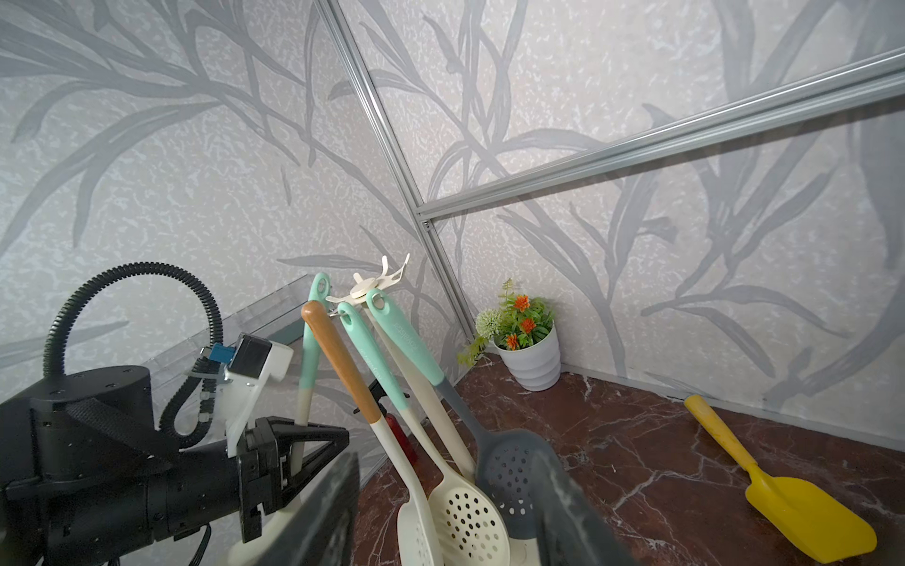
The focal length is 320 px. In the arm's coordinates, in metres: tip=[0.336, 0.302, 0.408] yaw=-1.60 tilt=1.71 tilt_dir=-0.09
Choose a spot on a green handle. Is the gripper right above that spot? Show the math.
Green handle: at (391, 319)
Going straight down, the gripper lands: below the image
Gap right in the image ≈ -0.054 m
Gap up in the image ≈ 0.171 m
Image right, in the arm's axes = (cos(yaw), sin(yaw)) = (cos(-1.60), sin(-1.60)) = (-0.029, -1.000)
Image up, in the arm's axes = (-sin(yaw), cos(yaw)) = (1.000, -0.029)
Move = gap right · image right + gap up · image up = -0.054 · (-0.029, -1.000) + 0.171 · (1.000, -0.029) = (0.173, 0.049) m
Target = tip + move = (0.336, 0.302) + (0.173, 0.049) = (0.509, 0.351) m
Length of the move = √(0.173² + 0.049²) = 0.180 m
Lined up (within 0.02 m)? 0.180 ≥ 0.02, so no
